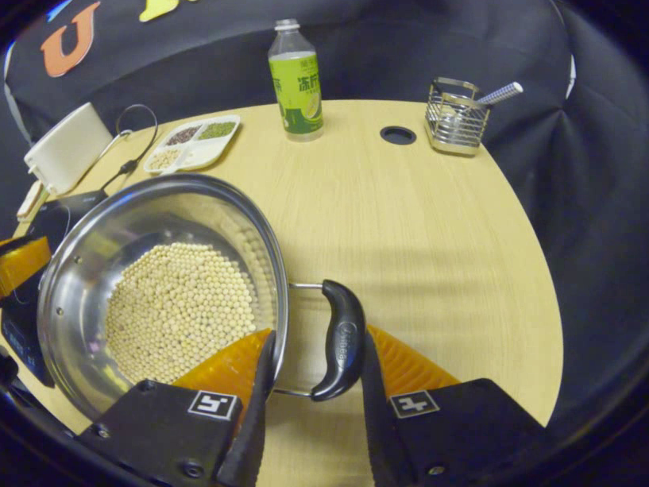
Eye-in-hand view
1. I'm wondering how far pixel (301, 323) is from the wooden table at (421, 210). Report lengths in inches.
7.3
2. Can you tell how far the wooden table at (421, 210) is from the camera? Report lengths in inches.
10.6
3. Estimate how far pixel (360, 407) lies from pixel (128, 160) in the physical scene. Report lengths in inches.
23.3
4. pixel (380, 375) or pixel (157, 74) nearer to camera
pixel (380, 375)
5. Can you tell how far pixel (301, 323) is from the camera? Report lengths in inches.
8.2
6. I want to know how far pixel (128, 160) is from the camera. Report lengths in inches.
14.9
7. Tell me the distance from the viewpoint to pixel (360, 407). Report lengths in inches.
6.4
8. camera to pixel (243, 63) distance pls
Report lengths in inches.
16.9
